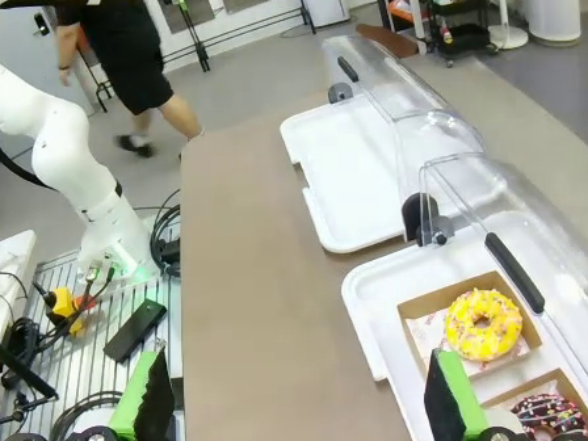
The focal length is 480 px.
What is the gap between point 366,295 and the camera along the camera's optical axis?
632 millimetres

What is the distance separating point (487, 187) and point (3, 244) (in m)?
1.27

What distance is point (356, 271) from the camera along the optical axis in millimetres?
652

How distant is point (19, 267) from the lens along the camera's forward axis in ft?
3.60

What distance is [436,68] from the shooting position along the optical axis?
9.893 feet

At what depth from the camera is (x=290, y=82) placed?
3389mm

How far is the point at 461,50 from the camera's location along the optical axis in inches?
119.65

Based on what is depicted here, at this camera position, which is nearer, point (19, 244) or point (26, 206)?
point (19, 244)

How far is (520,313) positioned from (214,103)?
3.24 metres

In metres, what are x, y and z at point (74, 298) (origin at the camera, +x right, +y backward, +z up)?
(-0.489, -0.969, -0.174)

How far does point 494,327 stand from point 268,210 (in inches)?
18.32

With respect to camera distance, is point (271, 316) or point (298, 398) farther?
point (271, 316)

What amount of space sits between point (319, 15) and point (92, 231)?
3813 millimetres

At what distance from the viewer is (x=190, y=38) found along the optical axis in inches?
162.37

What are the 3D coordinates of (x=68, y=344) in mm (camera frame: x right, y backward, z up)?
(-497, -945, -275)

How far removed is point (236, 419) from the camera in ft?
1.84

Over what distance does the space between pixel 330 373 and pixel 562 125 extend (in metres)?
2.26

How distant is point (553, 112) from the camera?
2.33 m

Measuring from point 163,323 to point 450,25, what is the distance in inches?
122.43

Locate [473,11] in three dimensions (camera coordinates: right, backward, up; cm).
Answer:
(129.8, -302.2, 150.2)

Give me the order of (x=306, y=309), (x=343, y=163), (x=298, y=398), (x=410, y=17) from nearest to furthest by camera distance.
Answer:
(x=298, y=398) < (x=306, y=309) < (x=343, y=163) < (x=410, y=17)

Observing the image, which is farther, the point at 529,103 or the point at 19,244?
the point at 529,103

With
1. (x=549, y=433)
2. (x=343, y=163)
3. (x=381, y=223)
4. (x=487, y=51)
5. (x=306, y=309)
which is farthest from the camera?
(x=487, y=51)
